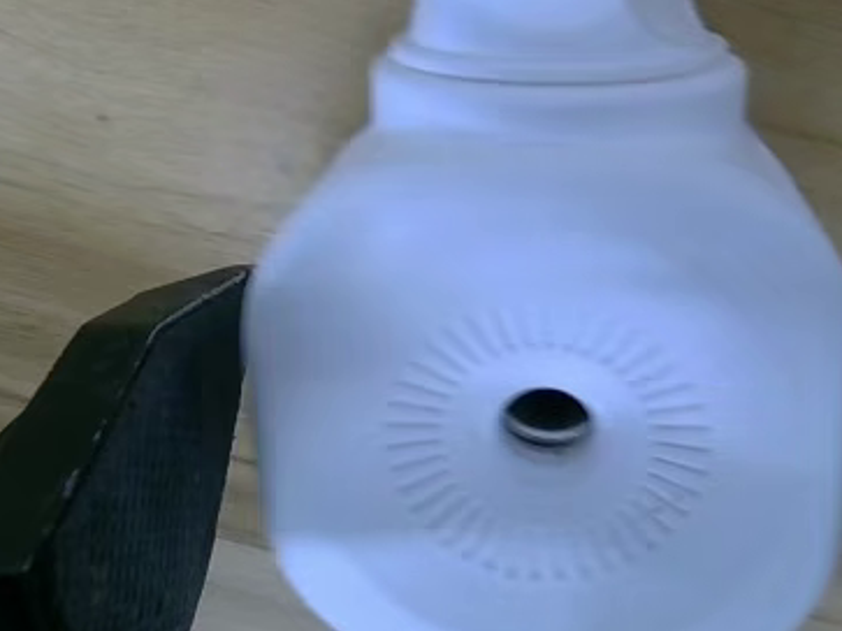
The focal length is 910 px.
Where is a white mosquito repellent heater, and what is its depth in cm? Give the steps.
Location: (557, 339)
Edges: (311, 194), (822, 232)
Apparent size = √((822 − 311)² + (232 − 194)²) = 512 px
True size ≈ 4.8 cm
Distance from the camera = focal length × true size ÷ apparent size = 910 × 4.8 ÷ 512 = 8.5 cm
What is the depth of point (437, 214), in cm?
8.1
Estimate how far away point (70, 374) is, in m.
0.070
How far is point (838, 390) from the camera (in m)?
0.083
